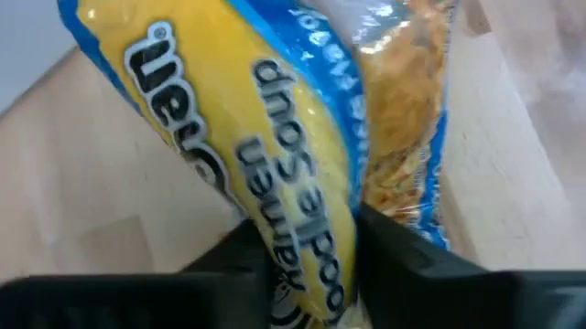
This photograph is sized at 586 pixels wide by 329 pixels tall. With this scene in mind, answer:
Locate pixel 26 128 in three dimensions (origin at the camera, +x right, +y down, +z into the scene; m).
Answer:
(-0.118, -0.016, 0.131)

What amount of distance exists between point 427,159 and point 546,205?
0.214 ft

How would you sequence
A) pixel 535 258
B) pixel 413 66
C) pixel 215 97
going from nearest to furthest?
1. pixel 215 97
2. pixel 413 66
3. pixel 535 258

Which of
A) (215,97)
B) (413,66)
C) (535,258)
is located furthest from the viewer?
(535,258)

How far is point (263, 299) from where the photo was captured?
6.7cm

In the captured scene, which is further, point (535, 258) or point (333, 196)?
point (535, 258)

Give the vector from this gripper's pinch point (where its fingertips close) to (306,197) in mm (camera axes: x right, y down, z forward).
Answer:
(-7, -10, -39)

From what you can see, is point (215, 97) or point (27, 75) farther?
point (27, 75)

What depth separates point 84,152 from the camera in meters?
0.130

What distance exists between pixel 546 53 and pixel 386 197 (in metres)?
0.103

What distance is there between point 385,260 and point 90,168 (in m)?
0.126

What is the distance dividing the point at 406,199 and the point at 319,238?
0.156ft

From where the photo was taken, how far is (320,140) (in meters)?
0.070

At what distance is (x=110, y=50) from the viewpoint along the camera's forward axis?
6.2 centimetres

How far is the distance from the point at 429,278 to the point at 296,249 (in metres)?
0.030

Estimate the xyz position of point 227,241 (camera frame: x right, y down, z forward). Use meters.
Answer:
(-0.015, 0.019, 0.071)

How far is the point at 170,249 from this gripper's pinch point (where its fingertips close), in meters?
0.066

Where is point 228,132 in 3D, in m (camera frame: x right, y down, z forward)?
(-0.013, -0.007, 0.064)

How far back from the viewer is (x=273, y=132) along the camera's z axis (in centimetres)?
6.5

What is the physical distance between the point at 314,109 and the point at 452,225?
0.092m

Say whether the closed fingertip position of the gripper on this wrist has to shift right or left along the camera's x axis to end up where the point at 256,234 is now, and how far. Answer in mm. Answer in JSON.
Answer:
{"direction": "left", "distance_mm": 19}

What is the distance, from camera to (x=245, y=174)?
67 millimetres

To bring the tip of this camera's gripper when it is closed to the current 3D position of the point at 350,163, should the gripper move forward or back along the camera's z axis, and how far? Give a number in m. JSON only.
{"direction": "back", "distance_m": 0.030}

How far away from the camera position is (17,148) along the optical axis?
131 millimetres

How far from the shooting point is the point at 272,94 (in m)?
0.064

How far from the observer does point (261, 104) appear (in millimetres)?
64
